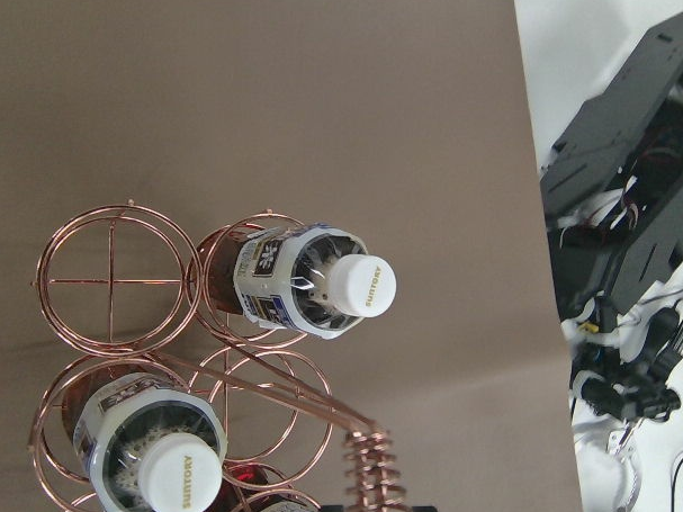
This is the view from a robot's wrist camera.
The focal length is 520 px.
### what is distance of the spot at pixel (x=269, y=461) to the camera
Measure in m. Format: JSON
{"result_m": 0.498}

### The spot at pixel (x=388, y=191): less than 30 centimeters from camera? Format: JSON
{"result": false}

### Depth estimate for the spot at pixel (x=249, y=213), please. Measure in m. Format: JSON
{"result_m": 0.502}

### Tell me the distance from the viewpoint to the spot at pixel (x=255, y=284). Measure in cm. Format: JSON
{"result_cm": 31.5}

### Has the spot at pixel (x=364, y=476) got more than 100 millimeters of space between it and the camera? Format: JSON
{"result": true}

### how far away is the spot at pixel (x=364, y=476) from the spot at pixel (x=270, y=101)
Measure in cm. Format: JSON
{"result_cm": 42.8}

